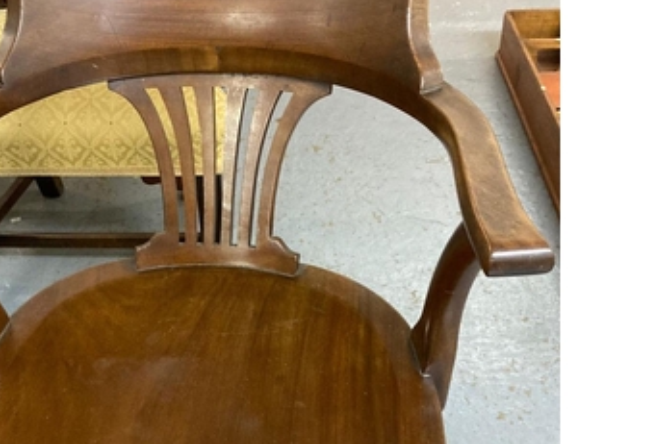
The additional distance from the camera to the wooden crate seen at (536, 83), beyond the curved chair back rail seen at (220, 24), is 0.83 metres.
Depth-wise, of the cream cushion seen at (27, 129) and the wooden armchair seen at (218, 316), the nearer is the wooden armchair.
The camera sees the point at (416, 220) at a depth of 1.96 metres.
